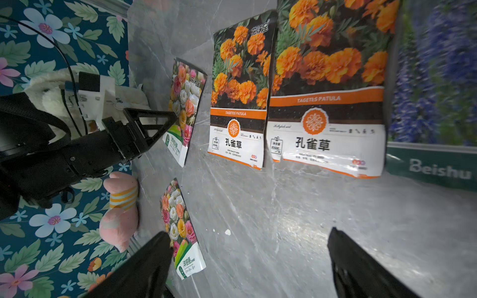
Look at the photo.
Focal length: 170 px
[request] Reading the image from its top edge downward, does the rose packet at (187,259) come before the marigold packet at (325,127)? Answer in JSON.
[reply] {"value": "no"}
[request] First claim: the rose packet at (187,259) is closer to the camera than the marigold packet at (325,127). Second claim: the marigold packet at (325,127) is closer to the camera than the rose packet at (187,259). Which should be accepted, the second claim or the first claim? Answer in JSON.
[reply] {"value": "the second claim"}
[request] If a rail moved the gripper sideways until it reached the rose packet at (187,259), would it carry the gripper left or right in the camera image? Answer in JSON.
[reply] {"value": "left"}
[request] A guess about which side of the white fluffy plush toy at (48,86) the rose packet at (187,259) is on turned out correct. Which side was guessed, right or left? Answer in JSON.
[reply] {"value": "right"}
[request] Which way must the camera pan, left or right, for the white fluffy plush toy at (48,86) to leave the frame without ever passing the middle? Answer in JSON.
[reply] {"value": "right"}
[request] Of the two upright gridlines in a rule-of-thirds overlay, which one, left or right, is more distant from the marigold packet at (325,127)? Answer in JSON.
[reply] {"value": "left"}
